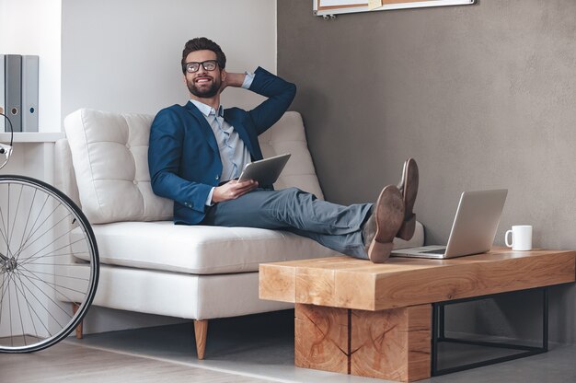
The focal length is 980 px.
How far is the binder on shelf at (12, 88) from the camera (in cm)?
421.1
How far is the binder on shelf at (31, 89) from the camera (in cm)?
426.6
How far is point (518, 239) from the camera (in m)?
3.99
